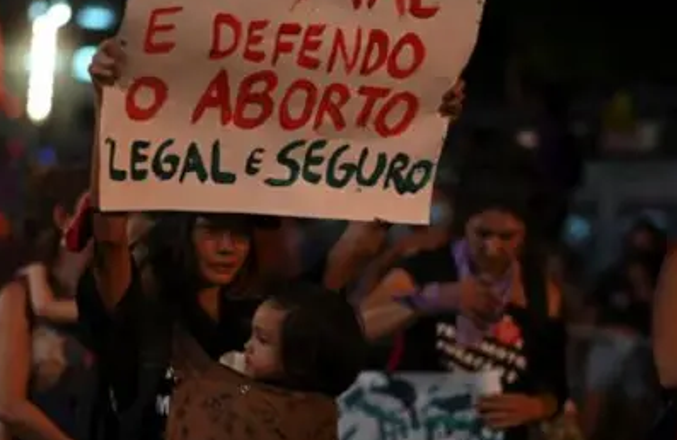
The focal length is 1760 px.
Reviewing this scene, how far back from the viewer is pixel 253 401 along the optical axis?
390cm

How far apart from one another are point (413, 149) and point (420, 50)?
0.25 meters

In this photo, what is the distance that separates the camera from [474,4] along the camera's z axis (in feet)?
14.4

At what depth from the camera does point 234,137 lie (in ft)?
13.7

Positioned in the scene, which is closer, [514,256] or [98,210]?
[98,210]

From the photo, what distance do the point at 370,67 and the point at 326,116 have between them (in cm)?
16

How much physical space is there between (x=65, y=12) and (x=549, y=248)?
178 inches

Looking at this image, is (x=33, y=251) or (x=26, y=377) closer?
(x=26, y=377)

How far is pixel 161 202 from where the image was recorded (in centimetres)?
405

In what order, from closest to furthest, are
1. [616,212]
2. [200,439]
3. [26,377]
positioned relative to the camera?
[200,439], [26,377], [616,212]

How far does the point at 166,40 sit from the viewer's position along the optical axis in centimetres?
399

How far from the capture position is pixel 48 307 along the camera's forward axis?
17.3ft

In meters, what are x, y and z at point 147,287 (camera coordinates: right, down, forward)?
(-0.45, 0.16, 4.16)

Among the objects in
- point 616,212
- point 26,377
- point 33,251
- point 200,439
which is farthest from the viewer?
point 616,212

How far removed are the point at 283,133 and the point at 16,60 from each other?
3405 cm

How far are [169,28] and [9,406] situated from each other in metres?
1.66

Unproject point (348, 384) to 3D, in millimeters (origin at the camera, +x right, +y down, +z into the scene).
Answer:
(24, 380, 4057)

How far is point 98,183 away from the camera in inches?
156

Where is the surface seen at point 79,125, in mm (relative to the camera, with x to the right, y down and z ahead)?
(-4796, -1751, 32461)

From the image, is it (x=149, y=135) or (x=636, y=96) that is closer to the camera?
(x=149, y=135)

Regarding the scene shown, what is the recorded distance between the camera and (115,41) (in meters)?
3.94

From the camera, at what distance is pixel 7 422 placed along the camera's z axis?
5181mm

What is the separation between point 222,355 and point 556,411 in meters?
1.65
